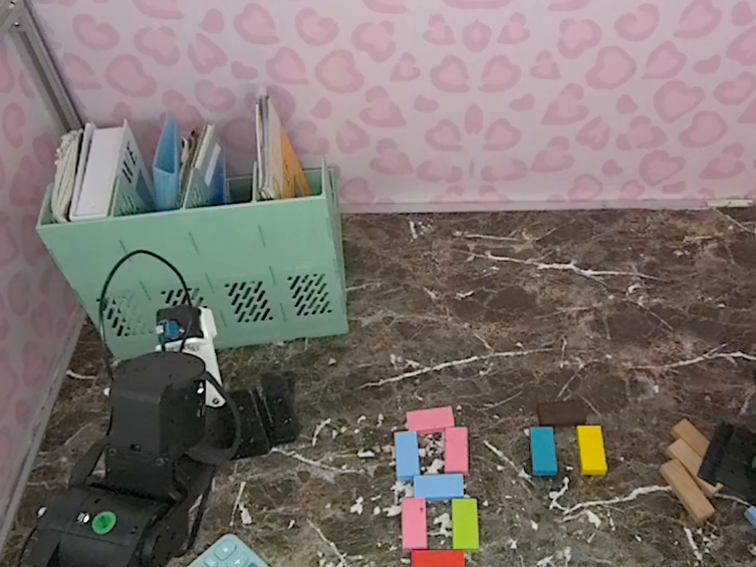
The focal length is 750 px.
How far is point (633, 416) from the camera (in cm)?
99.3
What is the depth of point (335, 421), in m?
0.99
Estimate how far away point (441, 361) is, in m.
1.05
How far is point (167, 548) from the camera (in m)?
0.52
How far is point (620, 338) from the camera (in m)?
1.07
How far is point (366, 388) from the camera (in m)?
1.02
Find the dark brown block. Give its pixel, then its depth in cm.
(551, 411), 99.3 cm
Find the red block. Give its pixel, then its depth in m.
(432, 564), 0.867 m
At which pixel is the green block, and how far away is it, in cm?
(465, 514), 90.3 cm
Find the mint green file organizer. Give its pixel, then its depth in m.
(269, 268), 0.954 m
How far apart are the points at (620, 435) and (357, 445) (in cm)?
34.2
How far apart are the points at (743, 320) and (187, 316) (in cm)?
80.4
